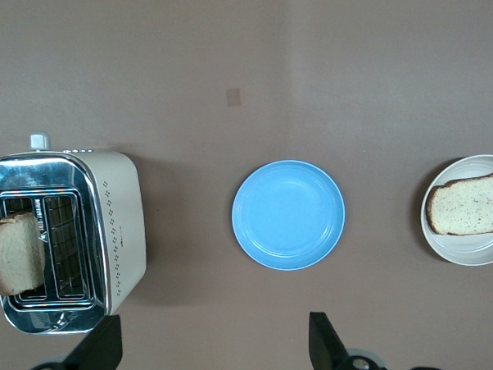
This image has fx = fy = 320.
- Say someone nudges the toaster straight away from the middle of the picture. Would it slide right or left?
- Left.
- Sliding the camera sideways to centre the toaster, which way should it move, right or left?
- Left.
